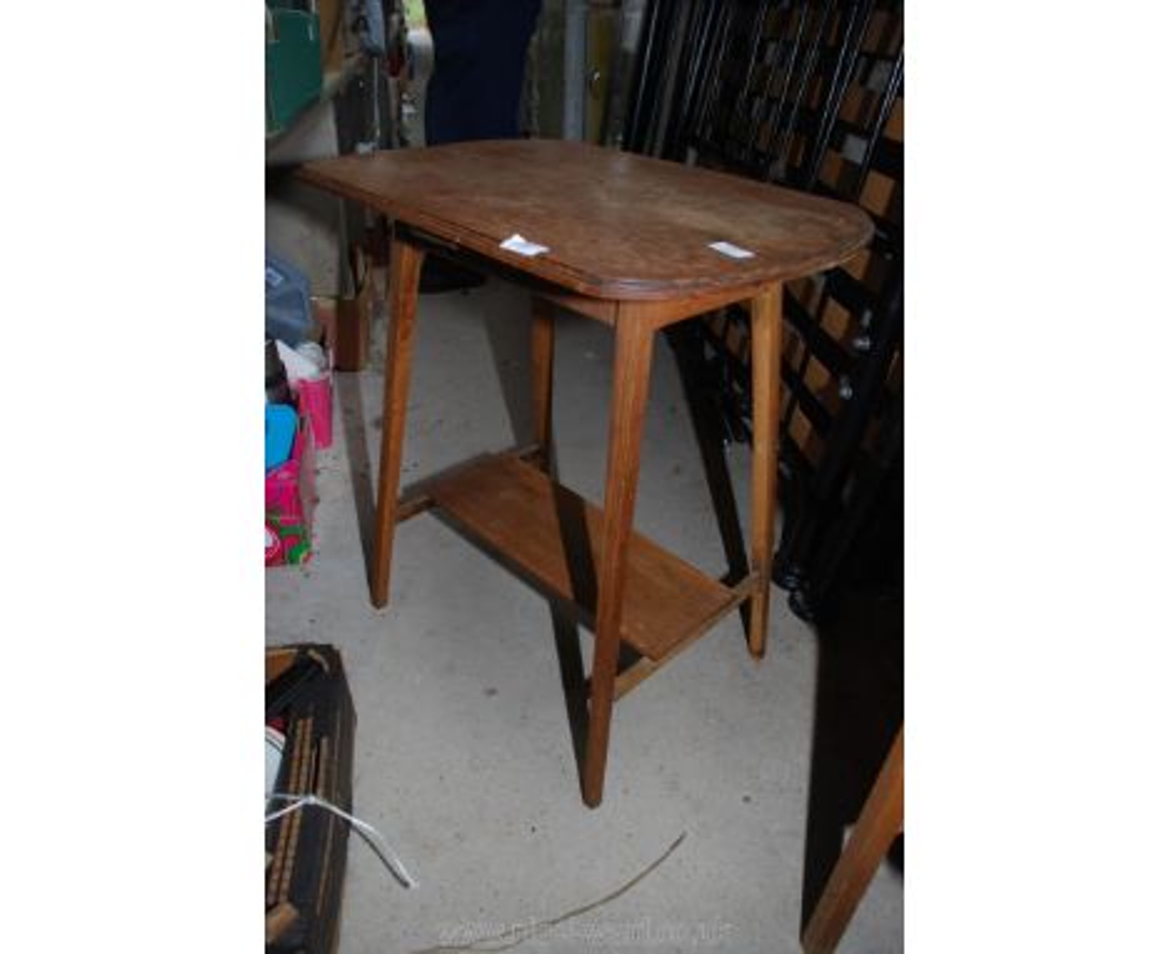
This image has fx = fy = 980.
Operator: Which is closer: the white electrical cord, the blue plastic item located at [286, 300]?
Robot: white electrical cord
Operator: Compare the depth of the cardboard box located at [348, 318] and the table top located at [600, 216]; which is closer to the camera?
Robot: table top
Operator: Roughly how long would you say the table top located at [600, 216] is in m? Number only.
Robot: 0.60
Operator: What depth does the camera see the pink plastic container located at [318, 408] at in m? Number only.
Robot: 1.78
